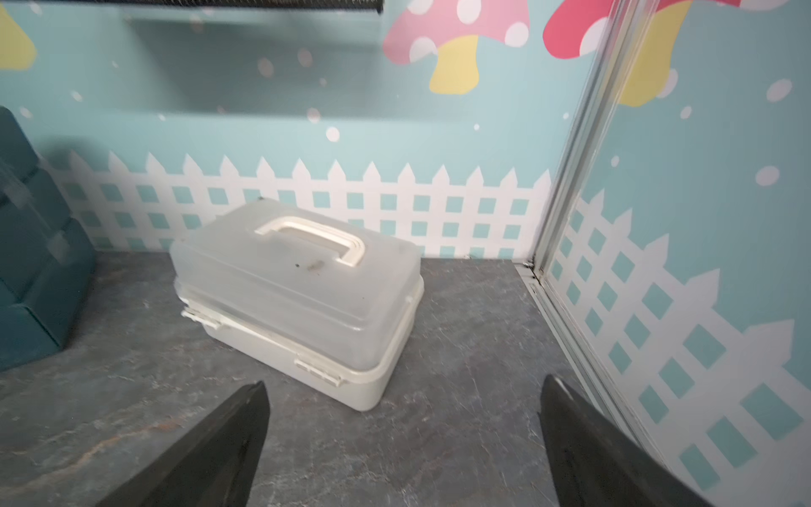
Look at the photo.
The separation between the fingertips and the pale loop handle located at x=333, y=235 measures 0.271 metres.
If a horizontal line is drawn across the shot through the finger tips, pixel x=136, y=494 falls below it.
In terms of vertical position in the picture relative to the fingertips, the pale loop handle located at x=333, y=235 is further up.
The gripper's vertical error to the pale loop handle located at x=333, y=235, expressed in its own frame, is 0.057 metres down.
